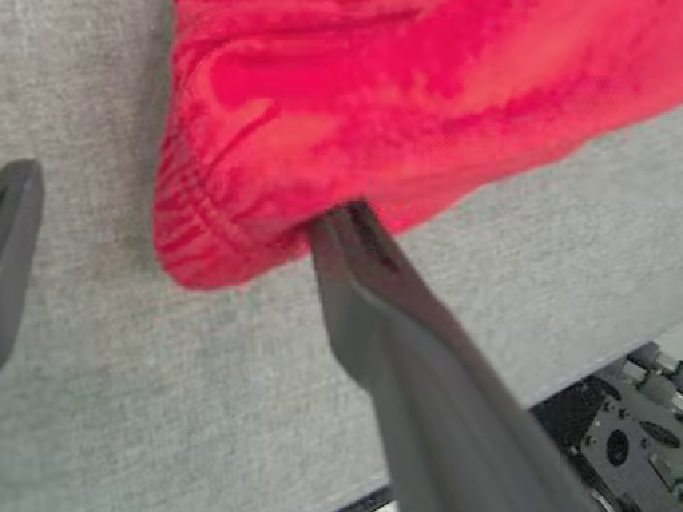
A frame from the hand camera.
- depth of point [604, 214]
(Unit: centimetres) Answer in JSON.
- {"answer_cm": 20.5}
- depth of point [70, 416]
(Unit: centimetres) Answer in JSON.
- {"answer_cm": 11.5}
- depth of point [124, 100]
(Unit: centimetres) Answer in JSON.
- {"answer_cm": 11.1}
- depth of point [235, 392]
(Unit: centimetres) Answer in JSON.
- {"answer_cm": 13.8}
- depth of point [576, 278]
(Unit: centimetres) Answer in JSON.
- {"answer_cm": 20.3}
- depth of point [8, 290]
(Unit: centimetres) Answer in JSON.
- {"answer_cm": 7.8}
